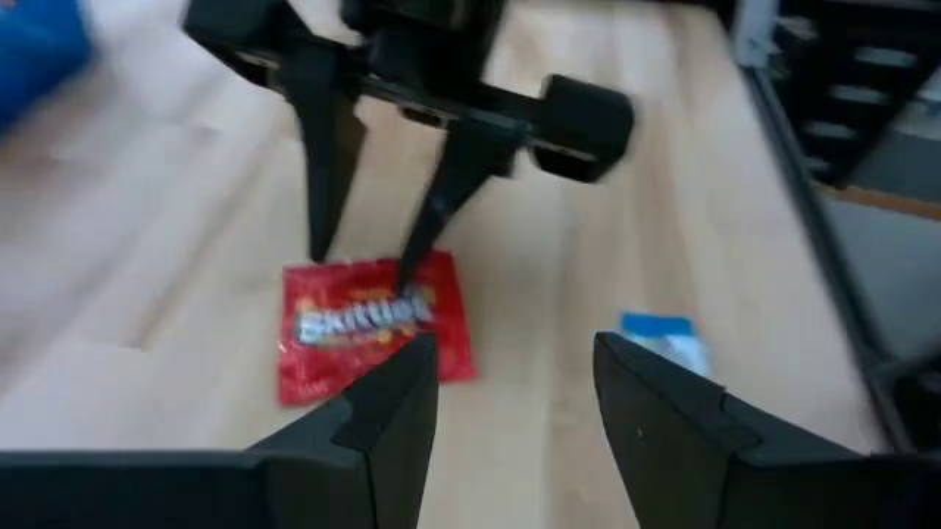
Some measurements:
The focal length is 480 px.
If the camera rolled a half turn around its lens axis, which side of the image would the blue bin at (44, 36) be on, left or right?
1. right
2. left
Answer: 1
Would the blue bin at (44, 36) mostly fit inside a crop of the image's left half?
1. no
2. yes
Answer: 2
